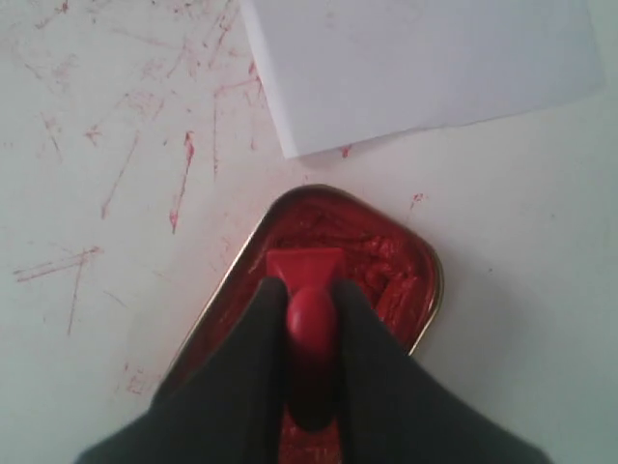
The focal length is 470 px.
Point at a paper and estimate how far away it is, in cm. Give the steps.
Pixel: (352, 70)
Edge pixels: (262, 79), (588, 17)
Apparent span = √((588 - 262)² + (79 - 17)²) = 332 px
Actual span ≈ 16.3 cm
Depth = focal length · actual span / apparent span = 470 · 16.3 / 332 = 23.1 cm
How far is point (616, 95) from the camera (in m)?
0.234
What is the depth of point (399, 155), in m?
0.223
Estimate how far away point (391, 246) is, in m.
0.203
